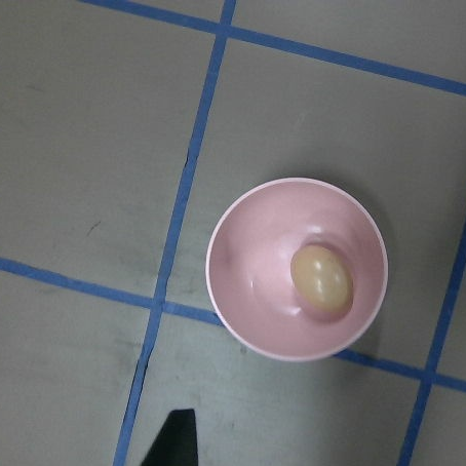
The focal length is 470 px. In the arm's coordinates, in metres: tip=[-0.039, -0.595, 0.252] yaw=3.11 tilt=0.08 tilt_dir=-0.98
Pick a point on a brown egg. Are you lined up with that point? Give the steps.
Brown egg: at (321, 276)
Where the gripper would land: (328, 309)
Gap right in the image ~ -0.006 m
Gap up in the image ~ 0.026 m
Image right, in the arm's axes = (cos(yaw), sin(yaw)) = (cos(3.11), sin(3.11)) = (-1.000, 0.032)
Image up, in the arm's axes = (-sin(yaw), cos(yaw)) = (-0.032, -1.000)
Move = gap right * image right + gap up * image up = -0.006 * (-1.000, 0.032) + 0.026 * (-0.032, -1.000) = (0.005, -0.026) m
Target = tip + move = (-0.039, -0.595) + (0.005, -0.026) = (-0.034, -0.621) m
Length of the move = sqrt(0.005**2 + (-0.026)**2) = 0.026 m
Lined up (within 0.02 m)? 0.026 >= 0.02, so no
